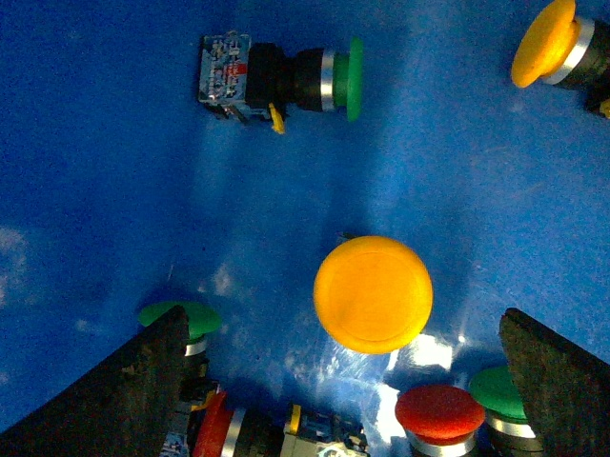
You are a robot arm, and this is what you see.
- distance the yellow button at x=372, y=295 and pixel x=336, y=96
Roughly is fine.
- around 0.09 meters
- Under 0.09 meters from the camera, the red button at x=440, y=411? Write 1 for yes and 0 for no.
- 0
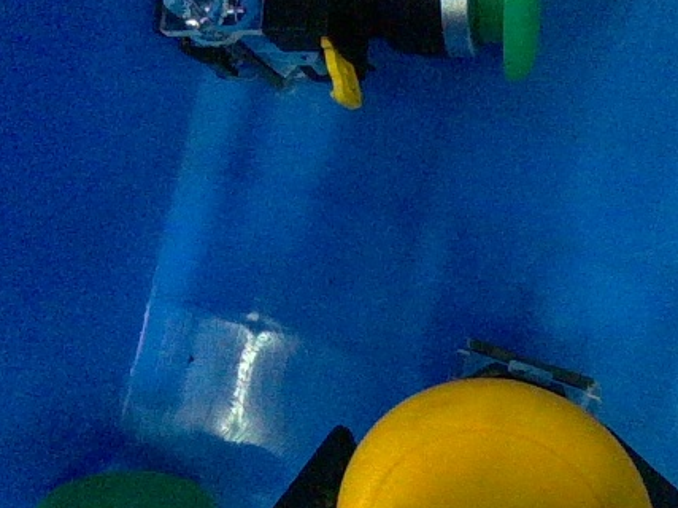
- distance pixel x=415, y=46 and pixel x=615, y=107
Roughly is fine.
- around 0.05 meters
- Under 0.3 meters from the camera, pixel x=415, y=46? Write 1 for yes and 0 for no.
- 1
